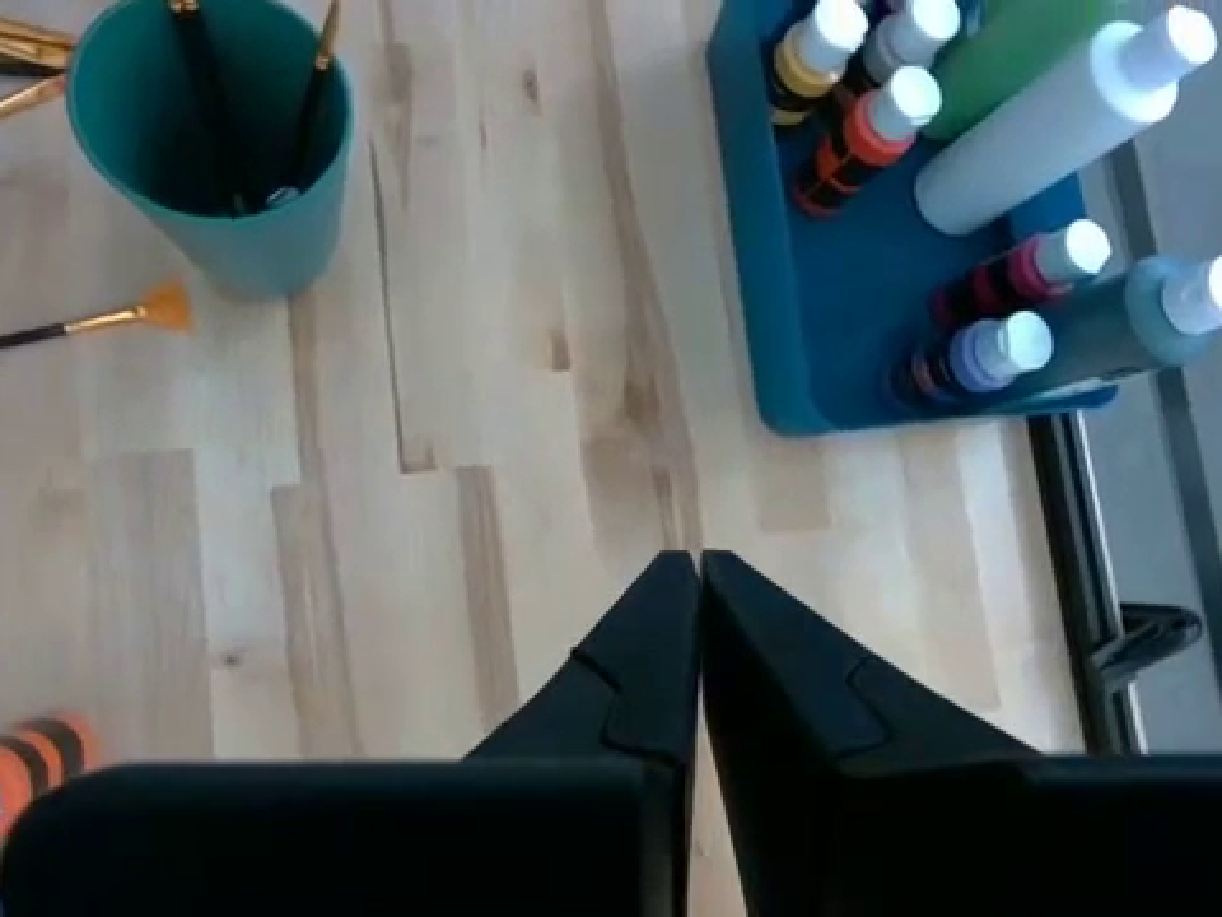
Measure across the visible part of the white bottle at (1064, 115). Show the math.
True size ≈ 4.6 cm
Edge pixels: (1037, 80), (1096, 157)
Size in the image = √((1096 - 1037)² + (157 - 80)²) = 97 px
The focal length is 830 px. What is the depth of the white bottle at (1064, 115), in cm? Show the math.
Distance from the camera = focal length · true size / size in the image = 830 · 4.6 / 97 = 39.4 cm
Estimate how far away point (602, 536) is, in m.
0.41
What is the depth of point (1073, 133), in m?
0.39
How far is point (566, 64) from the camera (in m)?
0.44
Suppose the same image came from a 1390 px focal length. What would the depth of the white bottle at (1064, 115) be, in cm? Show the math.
Distance from the camera = focal length · true size / size in the image = 1390 · 4.6 / 97 = 65.9 cm
